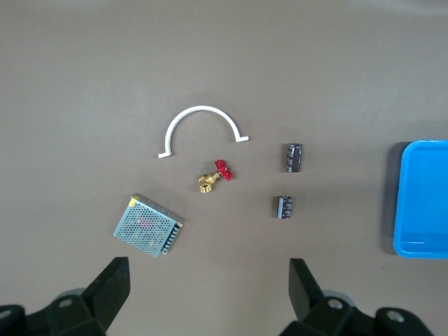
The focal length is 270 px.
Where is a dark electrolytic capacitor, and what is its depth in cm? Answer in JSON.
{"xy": [295, 148], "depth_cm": 57.6}
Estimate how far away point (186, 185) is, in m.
0.62
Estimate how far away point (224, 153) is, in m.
0.61
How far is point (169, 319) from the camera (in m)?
0.67
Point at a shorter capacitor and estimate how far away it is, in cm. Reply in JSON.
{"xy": [285, 201], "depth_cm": 59.3}
